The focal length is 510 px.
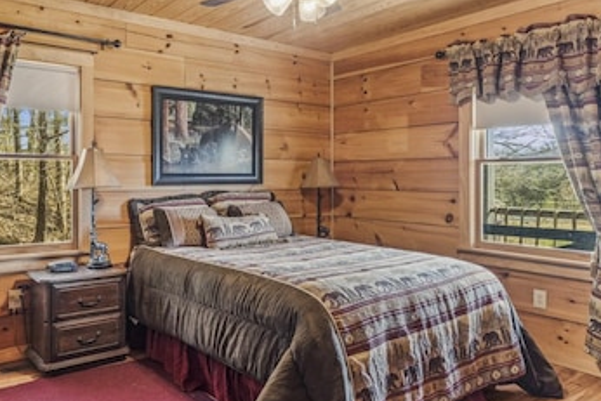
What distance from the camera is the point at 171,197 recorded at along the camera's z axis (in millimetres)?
3683

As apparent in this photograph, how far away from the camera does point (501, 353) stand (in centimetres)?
278

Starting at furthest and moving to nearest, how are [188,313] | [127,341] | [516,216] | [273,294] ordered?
[516,216] > [127,341] > [188,313] > [273,294]

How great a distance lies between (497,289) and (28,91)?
2978mm

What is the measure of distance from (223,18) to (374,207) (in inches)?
79.2

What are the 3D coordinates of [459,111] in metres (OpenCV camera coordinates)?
(1.11, -0.65, 3.92)

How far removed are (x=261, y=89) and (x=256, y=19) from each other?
2.23 ft

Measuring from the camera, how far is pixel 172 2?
3288 millimetres

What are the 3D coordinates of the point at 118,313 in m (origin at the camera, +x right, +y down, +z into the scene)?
(-1.13, 0.70, 3.03)

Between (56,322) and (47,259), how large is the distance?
0.52 meters

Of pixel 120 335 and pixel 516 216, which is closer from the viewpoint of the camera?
pixel 120 335

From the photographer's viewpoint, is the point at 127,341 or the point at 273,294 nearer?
the point at 273,294

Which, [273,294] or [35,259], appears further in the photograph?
[35,259]

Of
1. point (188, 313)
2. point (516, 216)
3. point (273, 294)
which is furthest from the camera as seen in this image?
point (516, 216)

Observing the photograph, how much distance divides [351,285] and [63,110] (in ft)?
7.35

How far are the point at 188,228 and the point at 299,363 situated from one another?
5.08 feet

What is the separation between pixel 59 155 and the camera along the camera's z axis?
3185mm

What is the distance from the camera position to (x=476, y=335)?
2.68m

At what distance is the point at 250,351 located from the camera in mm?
2334

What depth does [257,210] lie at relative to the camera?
3.83 meters

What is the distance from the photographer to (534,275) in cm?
363

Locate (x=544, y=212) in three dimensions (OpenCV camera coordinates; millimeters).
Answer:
(1548, 72, 3673)

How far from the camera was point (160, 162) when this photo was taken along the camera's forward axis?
3.61m
